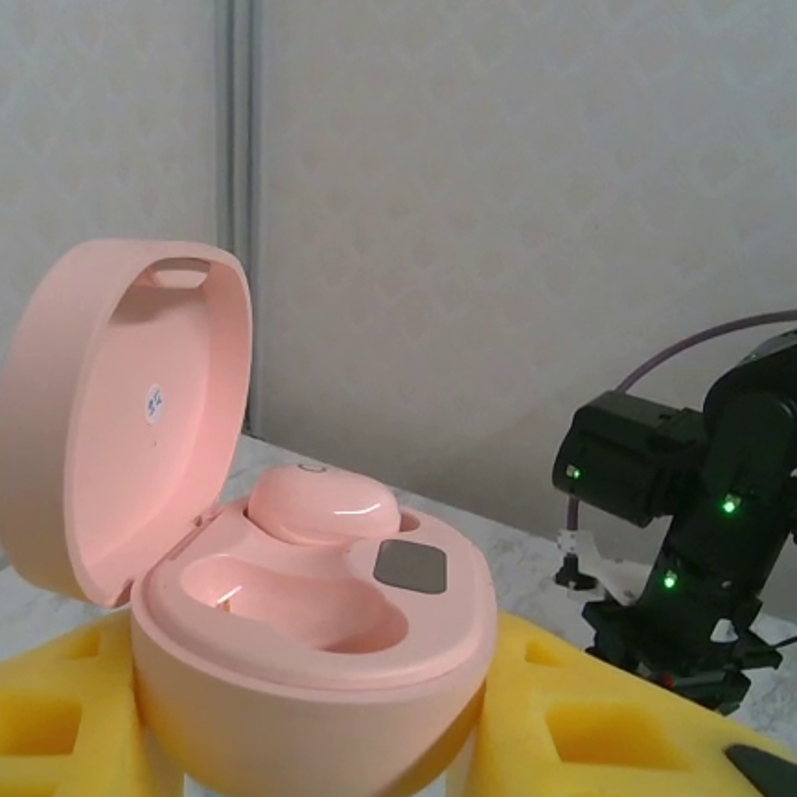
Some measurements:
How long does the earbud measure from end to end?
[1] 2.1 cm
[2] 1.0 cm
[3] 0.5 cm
1
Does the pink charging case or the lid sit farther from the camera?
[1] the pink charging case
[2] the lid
2
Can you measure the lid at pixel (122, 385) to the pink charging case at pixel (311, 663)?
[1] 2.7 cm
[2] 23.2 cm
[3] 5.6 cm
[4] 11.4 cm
3
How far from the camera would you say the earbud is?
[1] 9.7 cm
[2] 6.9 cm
1
